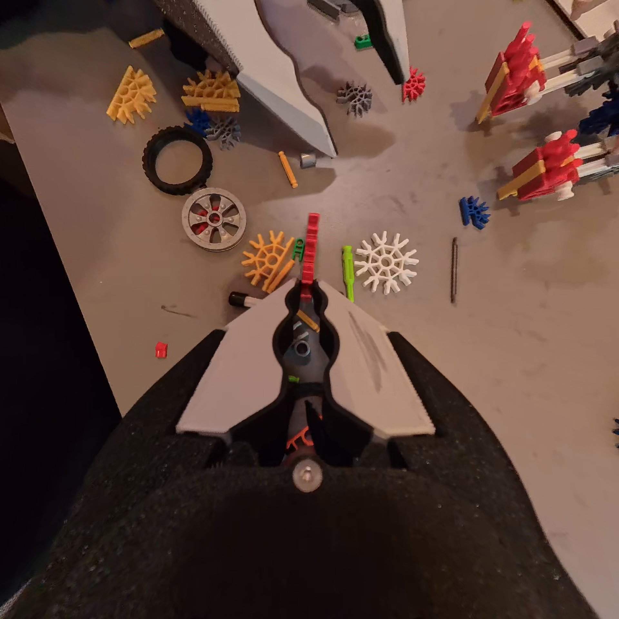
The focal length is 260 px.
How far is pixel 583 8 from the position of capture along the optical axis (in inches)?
4.30

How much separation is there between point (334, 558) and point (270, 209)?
0.17 m

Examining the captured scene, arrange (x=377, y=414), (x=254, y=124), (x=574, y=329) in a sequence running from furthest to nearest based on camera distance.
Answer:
(x=254, y=124) → (x=574, y=329) → (x=377, y=414)

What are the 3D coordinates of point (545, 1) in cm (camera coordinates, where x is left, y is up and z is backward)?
(-15.9, 20.7, -17.5)

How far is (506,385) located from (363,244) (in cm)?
11.7

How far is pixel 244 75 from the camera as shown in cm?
12.2

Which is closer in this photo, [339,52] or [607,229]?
[607,229]

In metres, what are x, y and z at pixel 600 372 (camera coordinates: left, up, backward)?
(-0.168, -0.036, -0.150)

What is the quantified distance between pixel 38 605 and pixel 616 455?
0.24 metres

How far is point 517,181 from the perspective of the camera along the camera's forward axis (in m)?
0.14

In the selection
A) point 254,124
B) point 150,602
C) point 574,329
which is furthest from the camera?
point 254,124

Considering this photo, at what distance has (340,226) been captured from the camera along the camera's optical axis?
16.6 cm

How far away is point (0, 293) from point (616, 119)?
37.8 centimetres

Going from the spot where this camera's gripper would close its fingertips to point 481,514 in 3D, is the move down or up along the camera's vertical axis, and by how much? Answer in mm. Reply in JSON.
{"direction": "down", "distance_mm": 52}

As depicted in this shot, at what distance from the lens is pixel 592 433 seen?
0.15 metres

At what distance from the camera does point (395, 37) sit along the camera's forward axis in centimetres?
12.9

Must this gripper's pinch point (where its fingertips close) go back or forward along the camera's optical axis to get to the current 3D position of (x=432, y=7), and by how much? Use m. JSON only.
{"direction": "forward", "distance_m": 0.026}

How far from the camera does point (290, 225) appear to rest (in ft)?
0.55

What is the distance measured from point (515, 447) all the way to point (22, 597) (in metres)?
0.20

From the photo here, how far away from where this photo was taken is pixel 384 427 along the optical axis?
64mm

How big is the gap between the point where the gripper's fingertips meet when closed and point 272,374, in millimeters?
83

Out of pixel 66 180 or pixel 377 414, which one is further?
pixel 66 180

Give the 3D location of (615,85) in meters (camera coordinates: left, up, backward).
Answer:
(-0.172, 0.126, -0.146)

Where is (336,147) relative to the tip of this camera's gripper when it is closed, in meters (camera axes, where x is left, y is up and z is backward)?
(-0.016, 0.085, -0.007)

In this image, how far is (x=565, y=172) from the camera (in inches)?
4.65

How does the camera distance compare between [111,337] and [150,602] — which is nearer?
[150,602]
